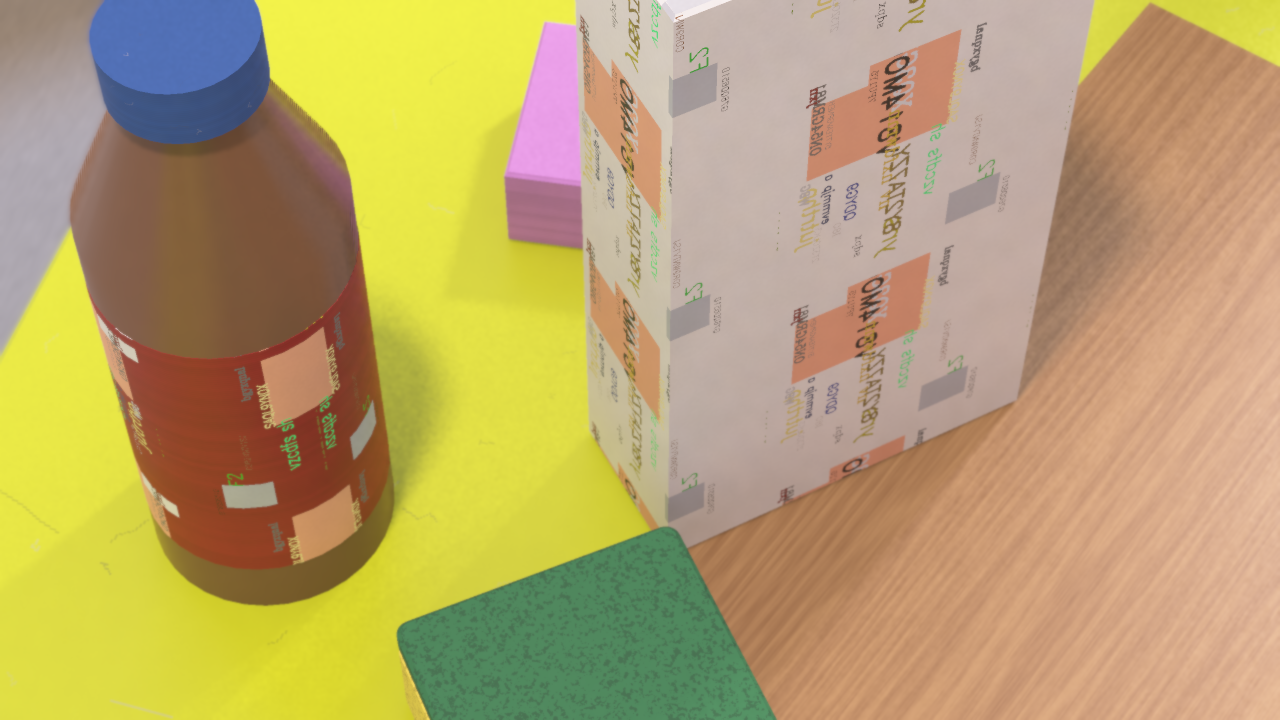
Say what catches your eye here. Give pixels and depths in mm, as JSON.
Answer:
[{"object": "bottle", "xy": [231, 305], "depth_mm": 485}]

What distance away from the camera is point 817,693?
1.826 feet

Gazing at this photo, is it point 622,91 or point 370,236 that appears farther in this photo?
point 370,236

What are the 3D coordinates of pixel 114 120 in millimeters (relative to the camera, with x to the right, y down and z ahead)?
(-94, -43, 475)

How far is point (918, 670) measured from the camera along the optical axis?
0.560 m

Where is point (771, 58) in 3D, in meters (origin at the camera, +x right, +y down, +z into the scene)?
(0.023, -0.052, 0.460)

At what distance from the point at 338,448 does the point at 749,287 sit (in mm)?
92

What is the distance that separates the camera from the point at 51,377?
606 millimetres

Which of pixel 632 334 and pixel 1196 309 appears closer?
pixel 632 334

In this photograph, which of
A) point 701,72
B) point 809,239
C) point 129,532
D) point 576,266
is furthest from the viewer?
point 576,266

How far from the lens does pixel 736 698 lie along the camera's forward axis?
52.3 centimetres

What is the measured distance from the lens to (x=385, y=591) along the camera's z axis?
1.877 ft

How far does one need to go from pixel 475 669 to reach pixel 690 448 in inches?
2.51

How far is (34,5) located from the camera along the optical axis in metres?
1.768

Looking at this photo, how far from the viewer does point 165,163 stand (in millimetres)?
470

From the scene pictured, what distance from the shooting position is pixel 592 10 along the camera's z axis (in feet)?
1.562

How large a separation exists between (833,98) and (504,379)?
0.499 feet
